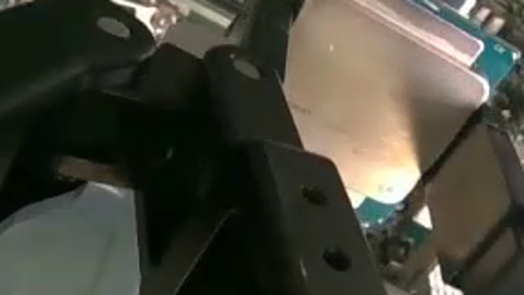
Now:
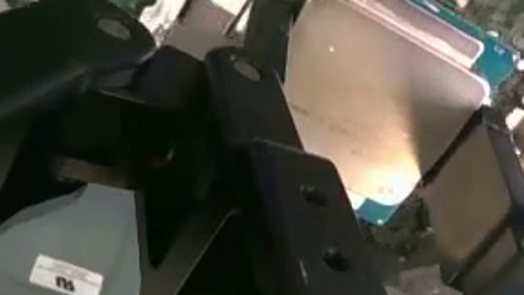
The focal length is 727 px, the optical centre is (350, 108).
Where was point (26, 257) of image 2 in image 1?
out of view
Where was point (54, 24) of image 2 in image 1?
on the gripper
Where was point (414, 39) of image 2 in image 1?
moved
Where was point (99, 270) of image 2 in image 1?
out of view
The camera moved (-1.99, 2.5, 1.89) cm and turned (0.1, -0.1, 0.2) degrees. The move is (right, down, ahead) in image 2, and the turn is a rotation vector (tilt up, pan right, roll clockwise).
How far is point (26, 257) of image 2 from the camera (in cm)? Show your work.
Same point in image 1: out of view, so can't triangulate
Depth by eye ≈ 31.9 cm
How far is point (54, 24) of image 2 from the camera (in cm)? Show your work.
Same point in image 1: it moves with the camera, so can't triangulate
Depth by eye ≈ 9.8 cm
